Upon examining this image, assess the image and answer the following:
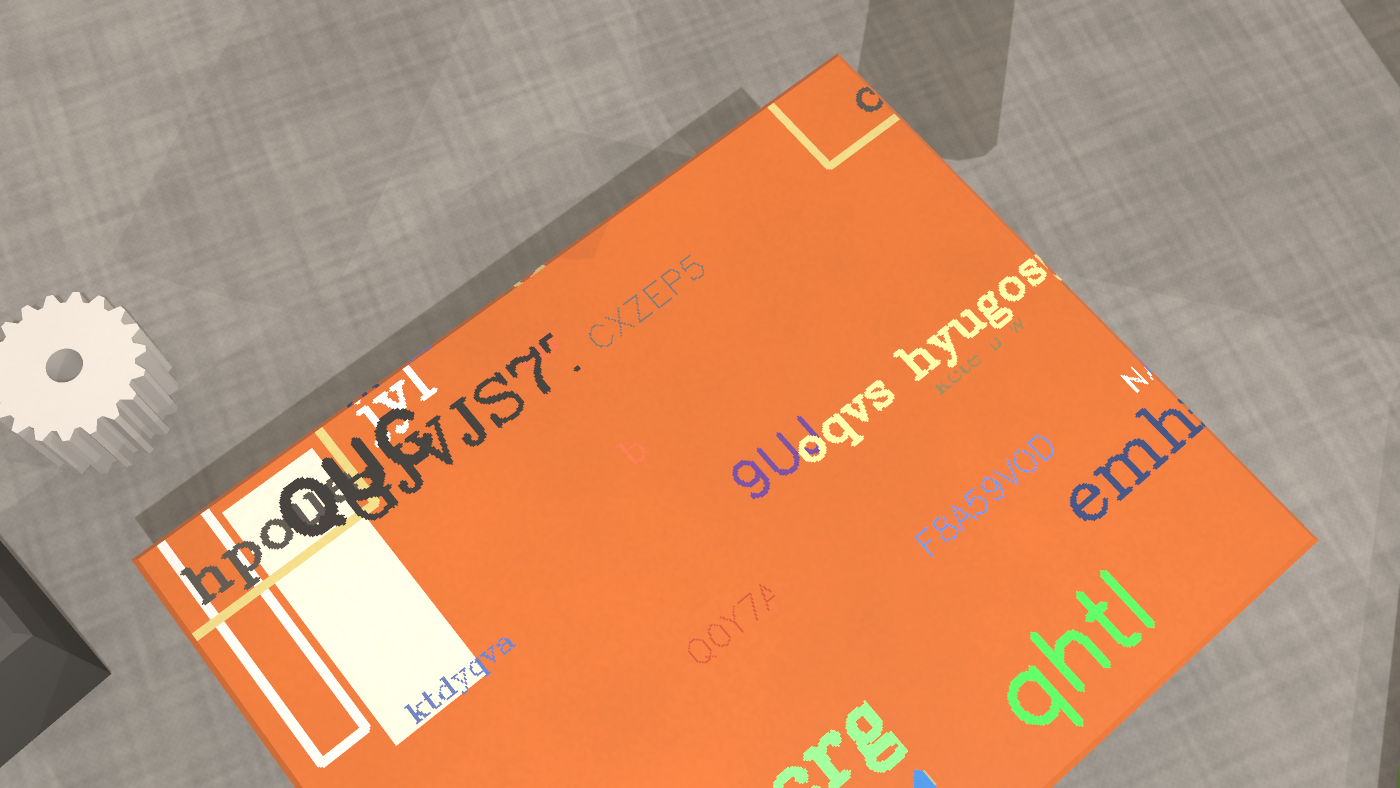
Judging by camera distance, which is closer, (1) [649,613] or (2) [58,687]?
(1) [649,613]

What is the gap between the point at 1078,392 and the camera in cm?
19.6

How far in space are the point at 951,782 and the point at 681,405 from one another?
58 mm

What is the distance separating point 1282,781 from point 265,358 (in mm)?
169

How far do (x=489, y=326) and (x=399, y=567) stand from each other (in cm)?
3.4

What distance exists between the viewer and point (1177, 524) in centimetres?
19.0

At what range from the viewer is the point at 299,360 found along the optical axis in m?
0.236

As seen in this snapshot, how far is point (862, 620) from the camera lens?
18.4 cm

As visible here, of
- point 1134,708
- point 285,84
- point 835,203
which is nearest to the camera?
point 1134,708

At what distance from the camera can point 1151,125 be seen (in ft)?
0.842

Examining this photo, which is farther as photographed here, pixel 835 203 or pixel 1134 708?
pixel 835 203

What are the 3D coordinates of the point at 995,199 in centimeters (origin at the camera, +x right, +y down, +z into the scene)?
(5.0, -3.3, 25.1)

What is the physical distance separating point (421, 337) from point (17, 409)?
0.198 ft

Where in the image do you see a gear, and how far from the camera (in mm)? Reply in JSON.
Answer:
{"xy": [83, 383], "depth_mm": 217}

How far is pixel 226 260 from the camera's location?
242mm

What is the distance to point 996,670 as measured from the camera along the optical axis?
183 mm

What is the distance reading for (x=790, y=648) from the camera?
0.183m

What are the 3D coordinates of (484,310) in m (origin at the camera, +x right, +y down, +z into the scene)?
(-0.029, -0.011, 0.197)
